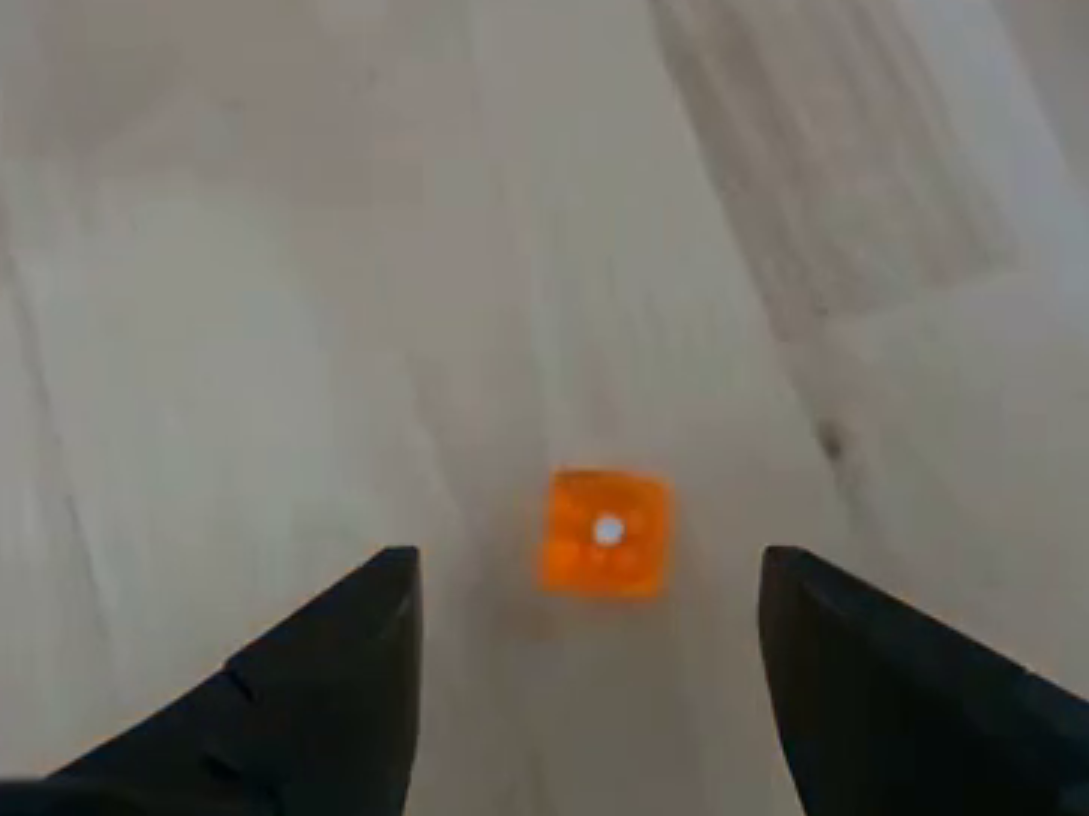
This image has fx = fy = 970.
### teleop here, will the tiny translucent orange die fit between the pads at 0.03 m open?
Yes

